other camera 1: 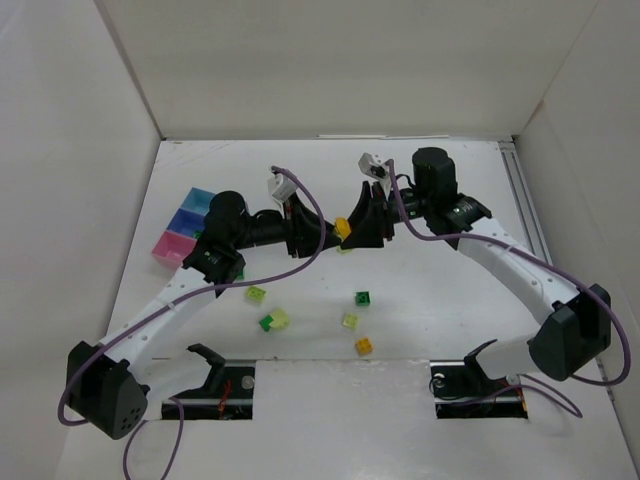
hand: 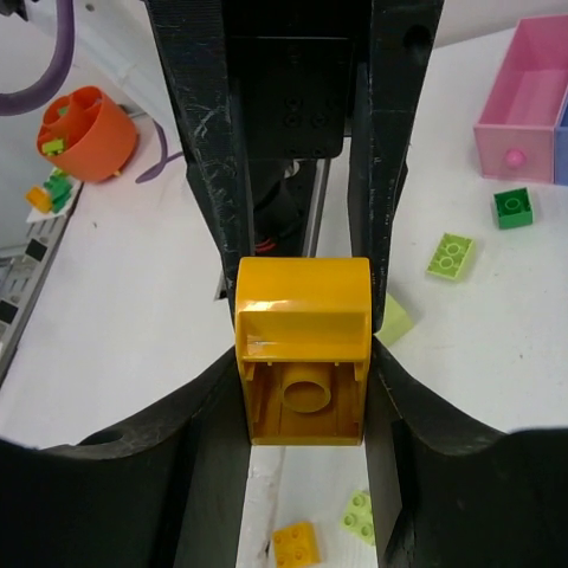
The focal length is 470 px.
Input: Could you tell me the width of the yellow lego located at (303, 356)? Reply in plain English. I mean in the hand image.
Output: About 1.3 in.
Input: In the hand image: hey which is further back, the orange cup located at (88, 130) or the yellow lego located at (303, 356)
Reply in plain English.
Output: The more distant is the orange cup.
